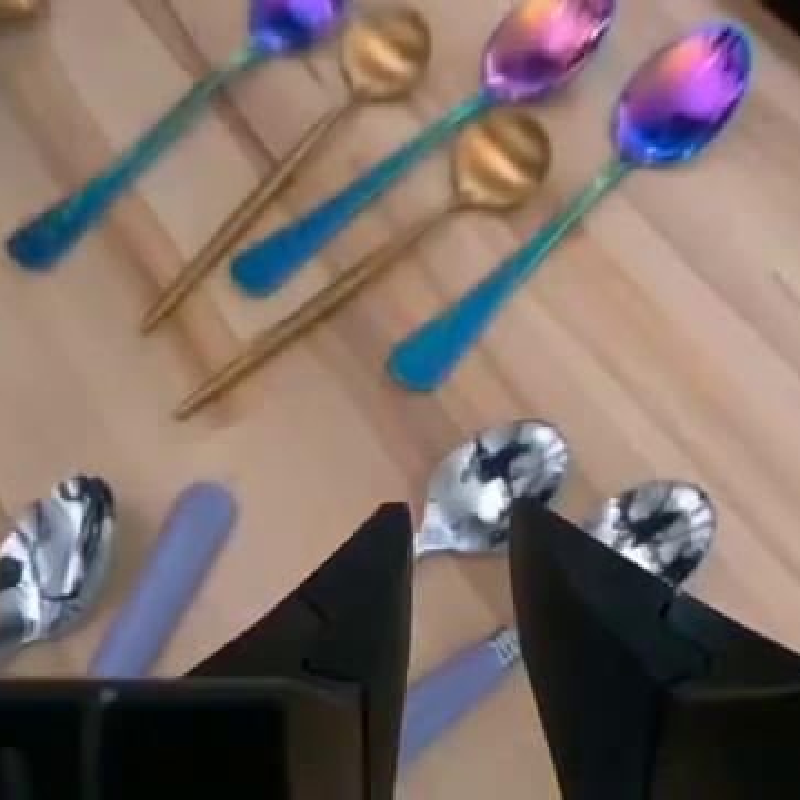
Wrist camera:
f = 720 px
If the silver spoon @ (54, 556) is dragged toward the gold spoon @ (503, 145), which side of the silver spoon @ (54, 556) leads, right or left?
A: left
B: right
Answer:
B
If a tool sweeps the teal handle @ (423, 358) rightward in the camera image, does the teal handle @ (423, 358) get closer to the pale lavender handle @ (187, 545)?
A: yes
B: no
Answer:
B
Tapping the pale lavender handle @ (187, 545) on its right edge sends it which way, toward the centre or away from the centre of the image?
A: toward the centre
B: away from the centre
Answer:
B
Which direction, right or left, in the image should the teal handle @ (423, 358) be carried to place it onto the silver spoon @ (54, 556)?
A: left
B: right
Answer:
A
